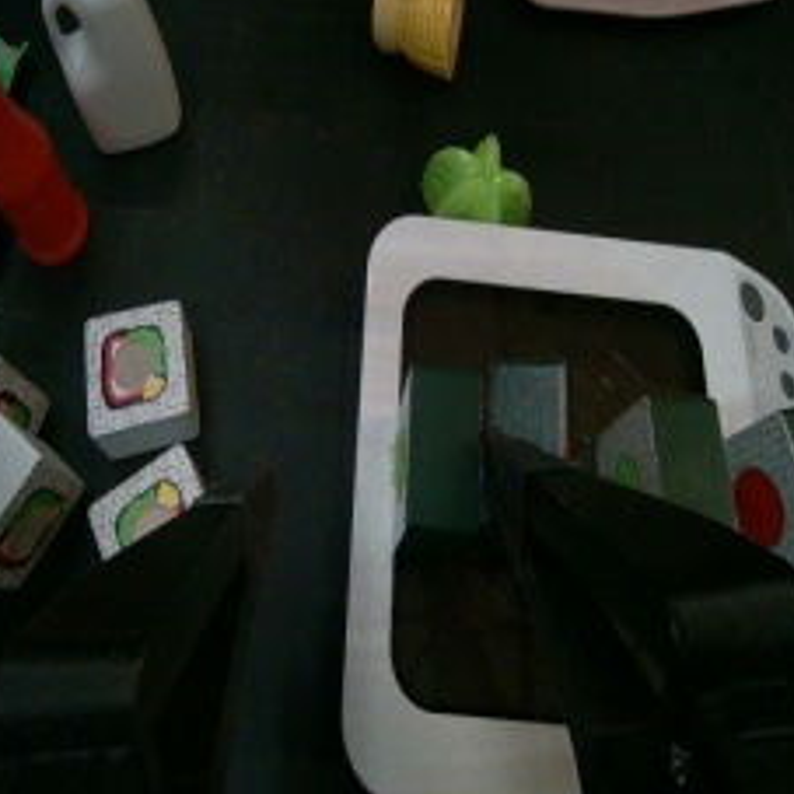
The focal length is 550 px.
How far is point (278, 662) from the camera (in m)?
0.19
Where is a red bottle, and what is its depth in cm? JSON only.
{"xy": [15, 159], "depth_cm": 19.1}
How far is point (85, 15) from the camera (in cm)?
20.0
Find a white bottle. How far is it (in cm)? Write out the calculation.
Location: (113, 57)
Opposite edges: (60, 63), (155, 27)
Size in the image = √((155 − 60)² + (63 − 27)²) = 102 px
True size ≈ 3.8 cm
Depth = focal length × true size ÷ size in the image = 550 × 3.8 ÷ 102 = 20.5 cm
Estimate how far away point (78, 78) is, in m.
0.22
